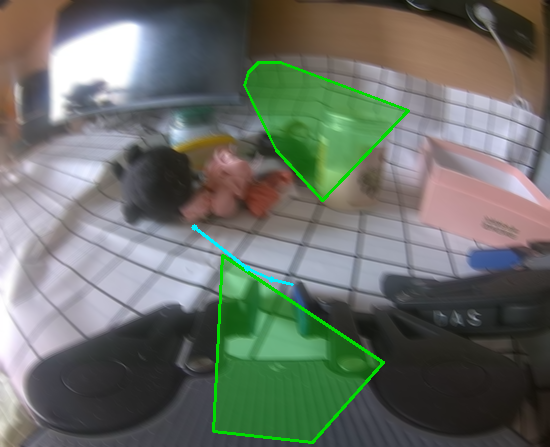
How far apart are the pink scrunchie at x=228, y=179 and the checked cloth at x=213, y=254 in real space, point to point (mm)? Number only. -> 73
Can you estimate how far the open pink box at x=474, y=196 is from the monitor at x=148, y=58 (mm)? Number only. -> 567
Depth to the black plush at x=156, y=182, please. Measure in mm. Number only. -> 194
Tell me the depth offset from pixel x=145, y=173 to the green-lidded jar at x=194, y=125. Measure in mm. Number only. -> 152
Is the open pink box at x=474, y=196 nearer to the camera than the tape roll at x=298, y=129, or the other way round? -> open pink box
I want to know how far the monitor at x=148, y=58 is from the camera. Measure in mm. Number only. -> 373
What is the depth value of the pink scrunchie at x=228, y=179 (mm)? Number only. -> 234
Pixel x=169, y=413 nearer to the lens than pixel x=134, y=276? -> Yes
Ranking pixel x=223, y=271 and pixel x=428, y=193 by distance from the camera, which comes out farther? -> pixel x=428, y=193
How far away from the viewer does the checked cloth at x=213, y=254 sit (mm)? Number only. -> 205
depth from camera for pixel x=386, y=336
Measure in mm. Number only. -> 72
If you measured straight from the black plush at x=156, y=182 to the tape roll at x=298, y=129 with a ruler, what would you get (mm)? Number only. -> 285
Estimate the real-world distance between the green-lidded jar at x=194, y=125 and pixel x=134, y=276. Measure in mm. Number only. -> 251
